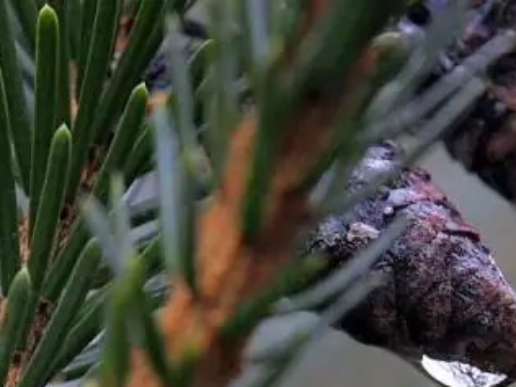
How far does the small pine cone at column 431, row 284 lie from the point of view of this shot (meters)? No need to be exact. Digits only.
0.14

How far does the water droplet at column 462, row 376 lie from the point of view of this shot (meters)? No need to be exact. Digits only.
0.16

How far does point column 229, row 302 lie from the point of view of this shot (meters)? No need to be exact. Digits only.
0.10

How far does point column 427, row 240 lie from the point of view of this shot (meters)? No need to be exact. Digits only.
0.14

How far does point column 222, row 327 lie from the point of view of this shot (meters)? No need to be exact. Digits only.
0.10

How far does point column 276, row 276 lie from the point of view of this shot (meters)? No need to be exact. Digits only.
0.10

